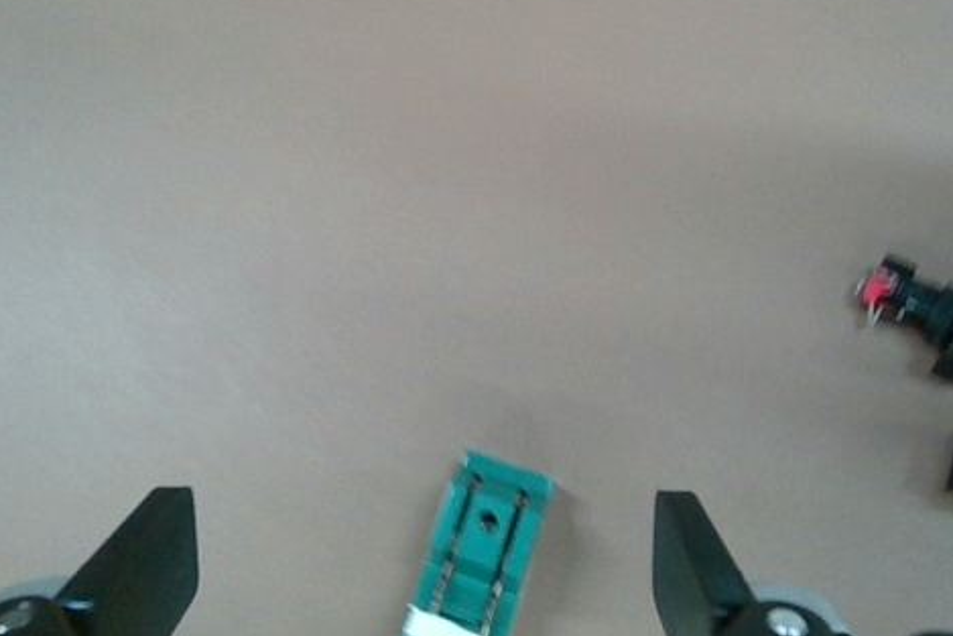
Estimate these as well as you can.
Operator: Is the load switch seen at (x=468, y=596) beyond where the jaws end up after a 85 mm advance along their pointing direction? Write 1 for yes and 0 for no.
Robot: 1
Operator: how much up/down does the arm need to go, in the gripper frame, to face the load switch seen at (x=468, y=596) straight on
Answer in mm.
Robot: Down 103 mm
